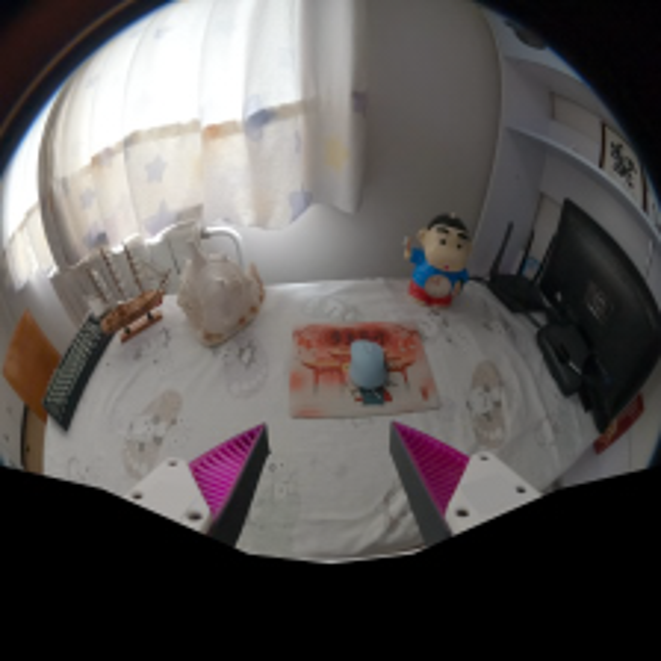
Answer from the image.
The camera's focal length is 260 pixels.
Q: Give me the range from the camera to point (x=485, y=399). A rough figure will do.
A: approx. 17 in
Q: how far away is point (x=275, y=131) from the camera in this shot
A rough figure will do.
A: approx. 17 in
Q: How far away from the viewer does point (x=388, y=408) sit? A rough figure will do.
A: approx. 16 in
